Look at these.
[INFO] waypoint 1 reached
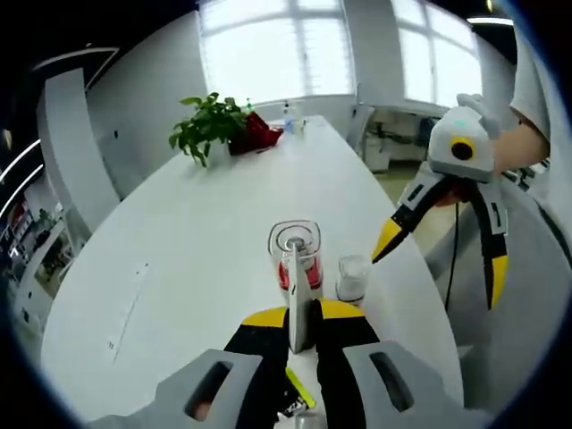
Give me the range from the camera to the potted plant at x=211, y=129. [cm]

67.0 centimetres

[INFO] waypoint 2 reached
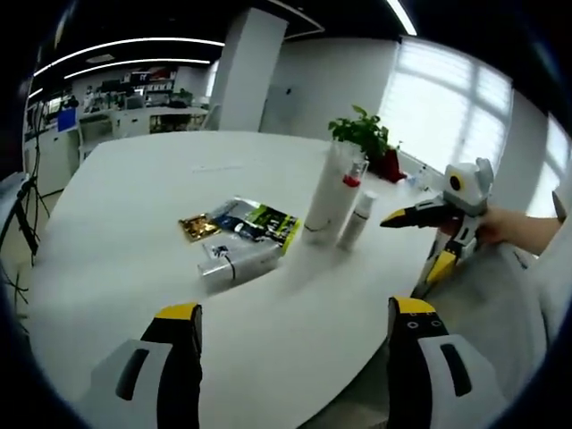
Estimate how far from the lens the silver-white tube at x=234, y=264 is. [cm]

23.1 centimetres

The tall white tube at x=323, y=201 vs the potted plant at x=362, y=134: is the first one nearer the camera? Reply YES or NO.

YES

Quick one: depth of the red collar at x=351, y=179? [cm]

31.3 centimetres

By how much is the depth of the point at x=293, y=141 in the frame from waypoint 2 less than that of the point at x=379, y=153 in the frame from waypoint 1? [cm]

72.8 centimetres

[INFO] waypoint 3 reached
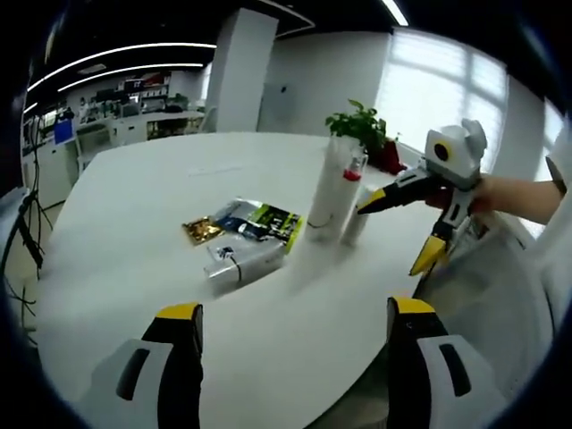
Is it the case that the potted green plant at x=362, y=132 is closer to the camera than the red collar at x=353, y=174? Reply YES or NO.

NO

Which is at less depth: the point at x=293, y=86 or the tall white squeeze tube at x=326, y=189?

The tall white squeeze tube at x=326, y=189

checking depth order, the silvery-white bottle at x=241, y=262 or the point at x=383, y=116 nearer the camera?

The silvery-white bottle at x=241, y=262

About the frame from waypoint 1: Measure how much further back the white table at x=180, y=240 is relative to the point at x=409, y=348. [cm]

24.6 centimetres

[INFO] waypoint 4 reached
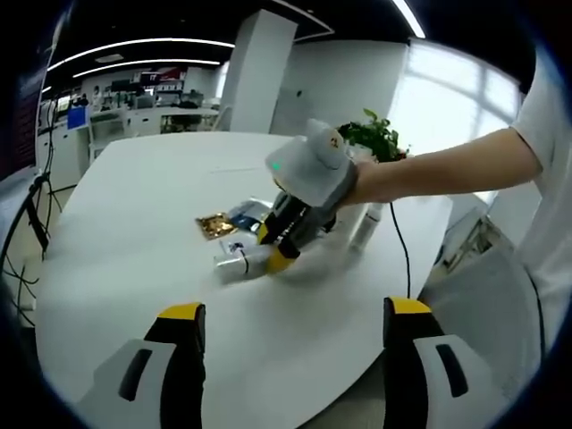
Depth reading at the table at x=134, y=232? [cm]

25.0 centimetres

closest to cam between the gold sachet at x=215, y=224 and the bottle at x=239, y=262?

The bottle

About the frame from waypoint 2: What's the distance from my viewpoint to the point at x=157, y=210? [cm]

31.0 centimetres

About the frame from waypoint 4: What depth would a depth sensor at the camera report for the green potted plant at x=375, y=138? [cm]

89.8 centimetres

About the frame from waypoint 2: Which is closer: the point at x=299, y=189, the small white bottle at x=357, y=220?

The small white bottle at x=357, y=220

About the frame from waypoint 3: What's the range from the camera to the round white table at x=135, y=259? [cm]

21.7 centimetres

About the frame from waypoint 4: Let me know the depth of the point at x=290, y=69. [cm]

310.4 centimetres

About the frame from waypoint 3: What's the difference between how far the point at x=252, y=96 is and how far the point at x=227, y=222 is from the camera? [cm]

227.5 centimetres

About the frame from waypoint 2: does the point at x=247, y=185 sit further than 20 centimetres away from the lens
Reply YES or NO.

YES

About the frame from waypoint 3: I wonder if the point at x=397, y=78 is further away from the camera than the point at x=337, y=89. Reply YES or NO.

NO

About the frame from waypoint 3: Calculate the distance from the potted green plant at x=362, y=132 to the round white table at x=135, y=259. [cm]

105.9 centimetres

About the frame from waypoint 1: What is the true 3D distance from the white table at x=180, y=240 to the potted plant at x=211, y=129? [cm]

48.9 centimetres

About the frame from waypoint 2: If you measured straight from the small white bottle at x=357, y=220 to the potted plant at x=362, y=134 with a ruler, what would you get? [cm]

78.2 centimetres

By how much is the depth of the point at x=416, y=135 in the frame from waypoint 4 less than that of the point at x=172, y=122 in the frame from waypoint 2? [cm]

51.5 centimetres

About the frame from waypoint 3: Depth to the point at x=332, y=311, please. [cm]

22.8 centimetres

